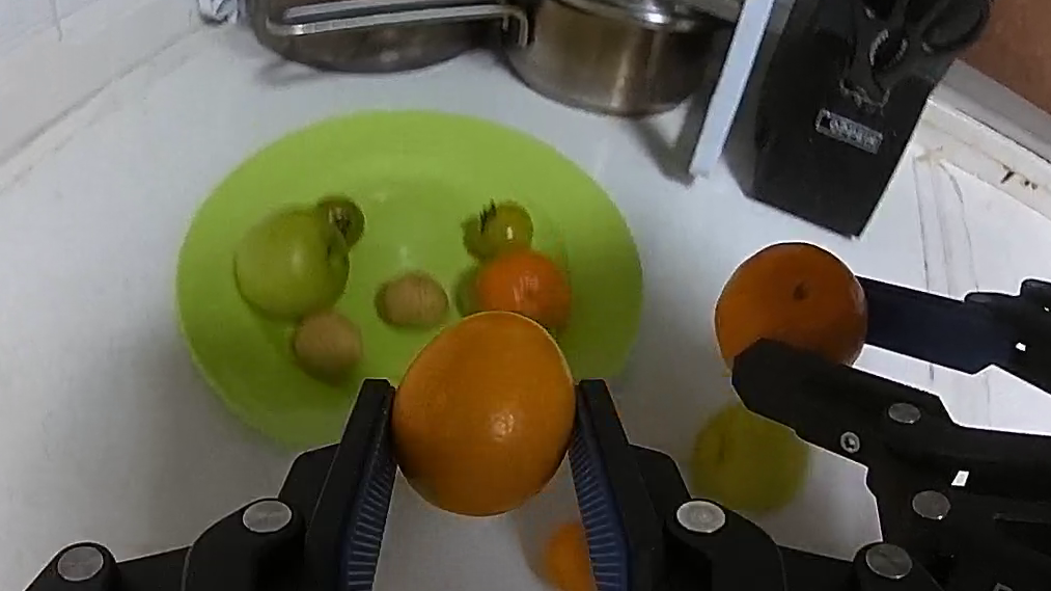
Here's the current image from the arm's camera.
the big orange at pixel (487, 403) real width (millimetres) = 31
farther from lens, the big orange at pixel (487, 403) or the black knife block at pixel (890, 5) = black knife block
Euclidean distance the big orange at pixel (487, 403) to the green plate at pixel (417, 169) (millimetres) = 270
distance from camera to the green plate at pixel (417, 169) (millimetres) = 358
